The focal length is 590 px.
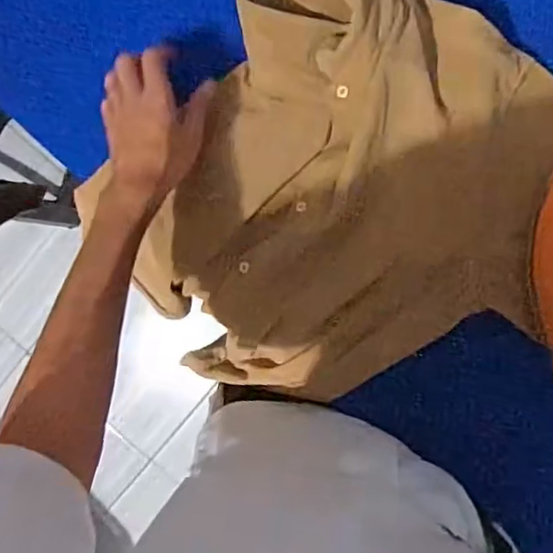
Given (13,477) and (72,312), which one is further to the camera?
(72,312)

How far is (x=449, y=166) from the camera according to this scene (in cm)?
52.2

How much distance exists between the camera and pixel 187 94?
0.512m

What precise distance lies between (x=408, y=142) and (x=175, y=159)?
206 mm

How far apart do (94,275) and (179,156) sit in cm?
12.5

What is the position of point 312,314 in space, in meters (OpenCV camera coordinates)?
(0.035, 0.035, 0.565)

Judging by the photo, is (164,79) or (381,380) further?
(381,380)

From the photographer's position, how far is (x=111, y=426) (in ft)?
4.884

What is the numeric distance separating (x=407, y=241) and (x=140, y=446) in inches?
45.70

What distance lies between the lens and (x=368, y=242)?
547mm

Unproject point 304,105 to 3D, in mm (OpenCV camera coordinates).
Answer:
(26, -157, 529)

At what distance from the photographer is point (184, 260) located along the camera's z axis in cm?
57.0

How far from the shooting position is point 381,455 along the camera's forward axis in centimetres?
50.5

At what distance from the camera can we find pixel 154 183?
48.6 centimetres

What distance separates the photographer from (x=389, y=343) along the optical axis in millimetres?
560

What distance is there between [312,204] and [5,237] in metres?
1.130

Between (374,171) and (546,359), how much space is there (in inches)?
8.83

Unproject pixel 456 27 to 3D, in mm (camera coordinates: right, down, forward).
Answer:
(157, -218, 494)

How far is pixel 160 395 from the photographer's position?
1531mm

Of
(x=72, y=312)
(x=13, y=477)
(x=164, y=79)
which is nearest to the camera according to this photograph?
(x=13, y=477)

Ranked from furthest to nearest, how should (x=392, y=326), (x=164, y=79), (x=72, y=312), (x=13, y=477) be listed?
(x=392, y=326) > (x=164, y=79) > (x=72, y=312) > (x=13, y=477)

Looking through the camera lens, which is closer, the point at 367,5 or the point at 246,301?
the point at 367,5

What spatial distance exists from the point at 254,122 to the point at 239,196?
7.0 cm
